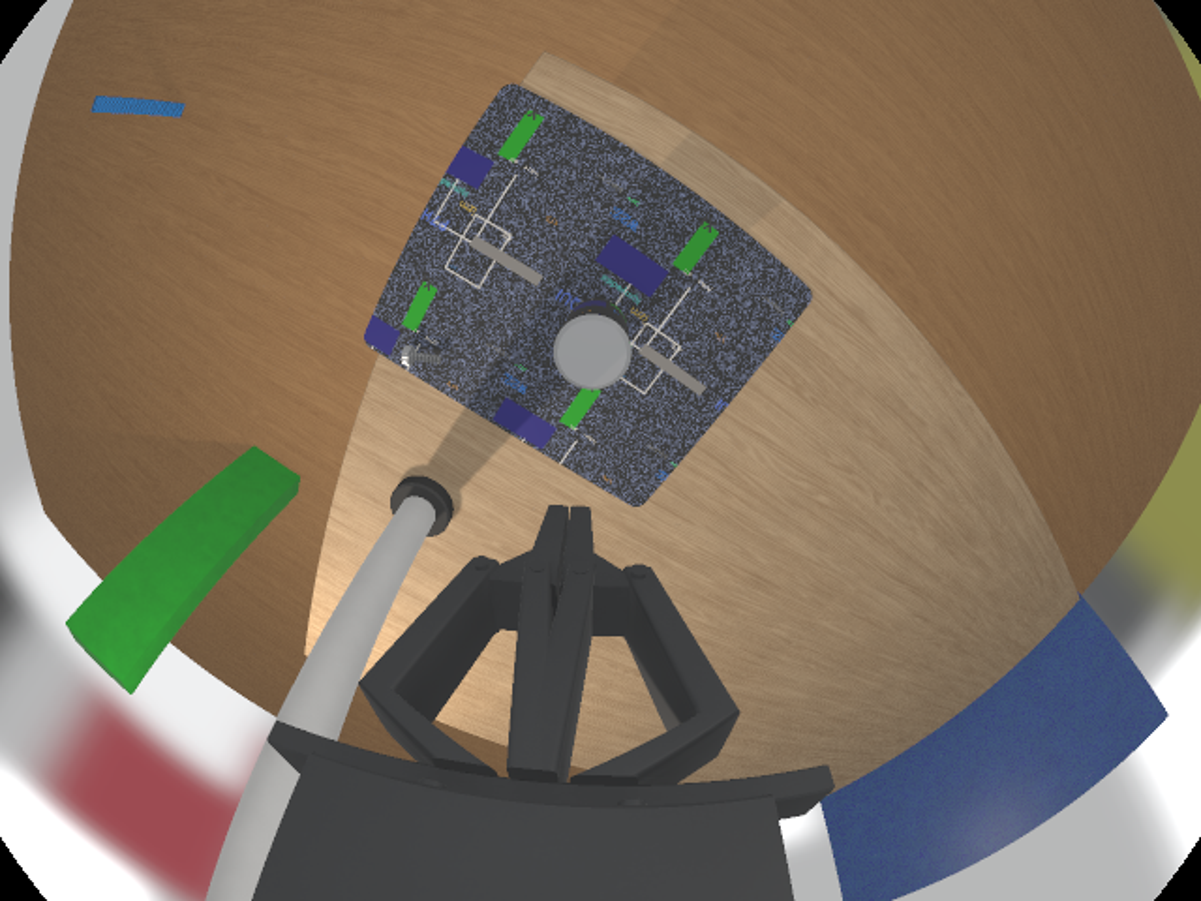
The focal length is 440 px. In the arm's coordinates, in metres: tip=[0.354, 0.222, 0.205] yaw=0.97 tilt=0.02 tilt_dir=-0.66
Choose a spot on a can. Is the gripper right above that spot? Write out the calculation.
Can: at (593, 344)
Where the gripper would land: (594, 350)
Offset right in the image ≈ 0.000 m
Offset up in the image ≈ 0.006 m
Image right, in the arm's axes = (cos(yaw), sin(yaw)) = (cos(0.97), sin(0.97)) = (0.565, 0.825)
Image up, in the arm's axes = (-sin(yaw), cos(yaw)) = (-0.825, 0.565)
Move = offset right × image right + offset up × image up = 0.000 × (0.565, 0.825) + 0.006 × (-0.825, 0.565) = (-0.005, 0.003) m
Goal = tip + move = (0.354, 0.222) + (-0.005, 0.003) = (0.349, 0.225) m
Distance to move = √((-0.005)² + 0.003²) = 0.006 m
Lined up (within 0.02 m)? 0.006 < 0.02, so yes
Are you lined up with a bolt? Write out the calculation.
Bolt: at (415, 355)
Where the gripper would land: (594, 350)
Offset right in the image ≈ -0.210 m
Offset up in the image ≈ -0.032 m
Image right, in the arm's axes = (cos(yaw), sin(yaw)) = (cos(0.97), sin(0.97)) = (0.565, 0.825)
Image up, in the arm's axes = (-sin(yaw), cos(yaw)) = (-0.825, 0.565)
Move = offset right × image right + offset up × image up = -0.210 × (0.565, 0.825) + (-0.032) × (-0.825, 0.565) = (-0.092, -0.191) m
Goal = tip + move = (0.354, 0.222) + (-0.092, -0.191) = (0.262, 0.031) m
Distance to move = √((-0.092)² + (-0.191)²) = 0.212 m
Lined up (within 0.02 m)? 0.212 ≥ 0.02, so no
